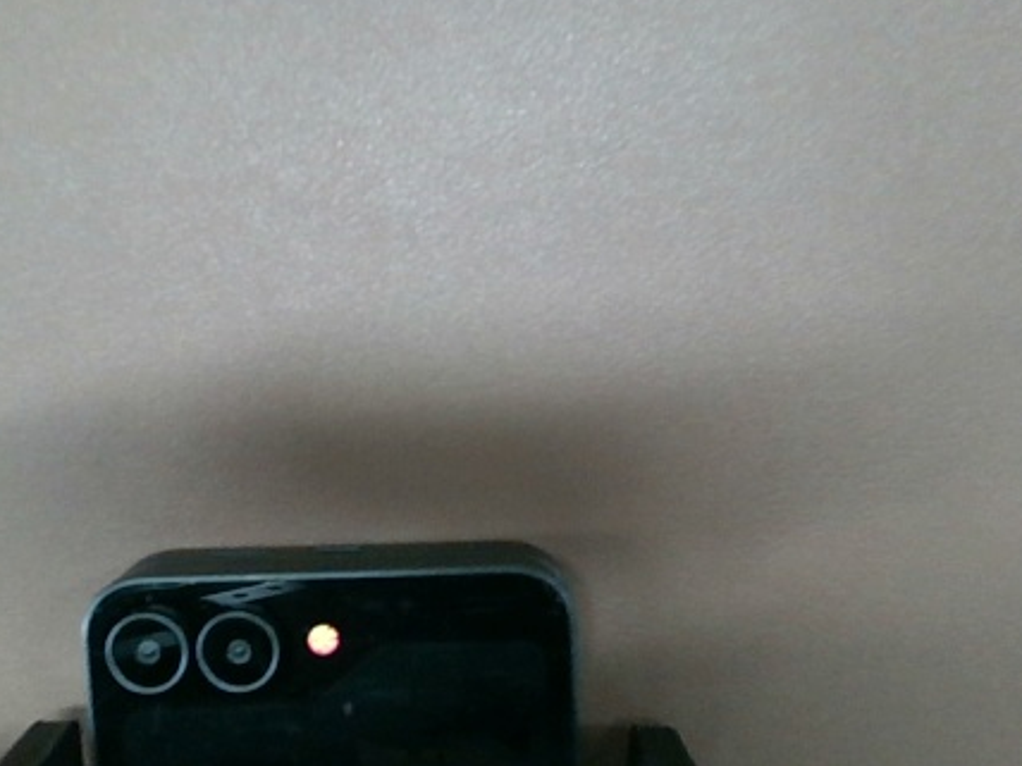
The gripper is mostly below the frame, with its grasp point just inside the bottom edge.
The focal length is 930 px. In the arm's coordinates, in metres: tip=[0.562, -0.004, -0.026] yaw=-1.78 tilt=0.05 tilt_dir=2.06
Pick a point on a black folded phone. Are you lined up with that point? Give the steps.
Black folded phone: at (328, 757)
Going straight down, the gripper lands at: (357, 746)
Offset right in the picture ~ 0.000 m
Offset up in the picture ~ 0.014 m
Picture right, in the arm's axes = (cos(yaw), sin(yaw)) = (cos(-1.78), sin(-1.78)) = (-0.208, -0.978)
Picture up, in the arm's axes = (-sin(yaw), cos(yaw)) = (0.978, -0.208)
Move = offset right * picture right + offset up * picture up = 0.000 * (-0.208, -0.978) + 0.014 * (0.978, -0.208) = (0.014, -0.003) m
Target = tip + move = (0.562, -0.004) + (0.014, -0.003) = (0.576, -0.007) m
Distance to move = sqrt(0.014**2 + (-0.003)**2) = 0.014 m
Lined up (within 0.02 m)? 0.014 < 0.02, so yes
